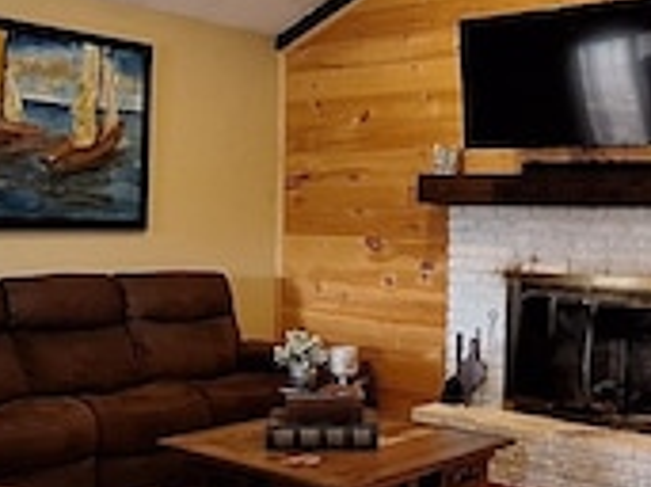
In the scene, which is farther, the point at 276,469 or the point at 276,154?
the point at 276,154

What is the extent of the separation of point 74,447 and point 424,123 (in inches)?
95.0

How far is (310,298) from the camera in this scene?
5938 mm

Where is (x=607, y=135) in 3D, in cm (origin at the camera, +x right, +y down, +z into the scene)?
(126, -48, 428)

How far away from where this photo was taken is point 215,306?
525 centimetres

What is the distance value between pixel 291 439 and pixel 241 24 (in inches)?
117

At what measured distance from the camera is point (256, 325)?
6039 millimetres

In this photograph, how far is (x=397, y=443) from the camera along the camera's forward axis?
367cm

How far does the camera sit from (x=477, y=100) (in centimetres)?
472

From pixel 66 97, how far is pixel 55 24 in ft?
1.16

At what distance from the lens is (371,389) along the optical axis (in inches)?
218

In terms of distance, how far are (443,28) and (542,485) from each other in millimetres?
2385

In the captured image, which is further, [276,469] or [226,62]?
[226,62]

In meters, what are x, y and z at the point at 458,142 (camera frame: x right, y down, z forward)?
(0.72, -0.53, 5.16)

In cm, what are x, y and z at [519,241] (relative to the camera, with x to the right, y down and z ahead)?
(99, -1, 490)

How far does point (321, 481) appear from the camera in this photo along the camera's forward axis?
125 inches

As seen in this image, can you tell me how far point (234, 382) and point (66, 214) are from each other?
118 cm

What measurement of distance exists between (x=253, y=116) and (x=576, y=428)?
2643mm

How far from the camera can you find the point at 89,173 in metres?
5.15

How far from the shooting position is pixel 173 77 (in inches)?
217
